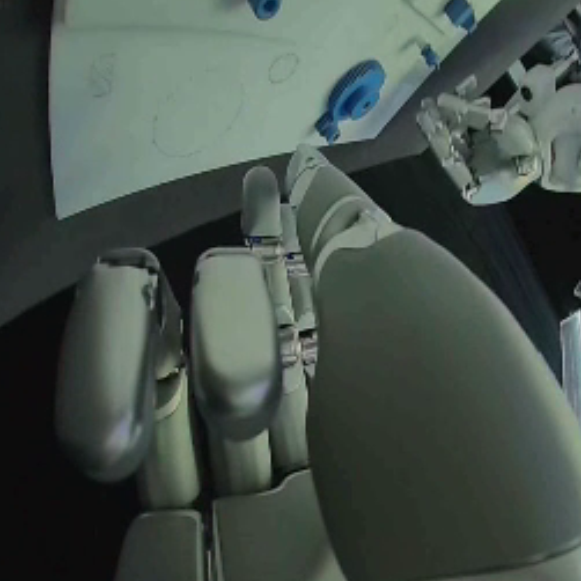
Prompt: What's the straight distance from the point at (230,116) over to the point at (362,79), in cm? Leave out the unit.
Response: 12.0

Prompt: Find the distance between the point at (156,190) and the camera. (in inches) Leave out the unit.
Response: 9.5

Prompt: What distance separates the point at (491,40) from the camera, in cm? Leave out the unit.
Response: 33.7

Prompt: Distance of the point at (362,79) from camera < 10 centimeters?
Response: nope

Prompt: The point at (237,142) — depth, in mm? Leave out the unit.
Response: 242

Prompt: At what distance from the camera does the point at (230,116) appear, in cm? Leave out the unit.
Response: 21.1

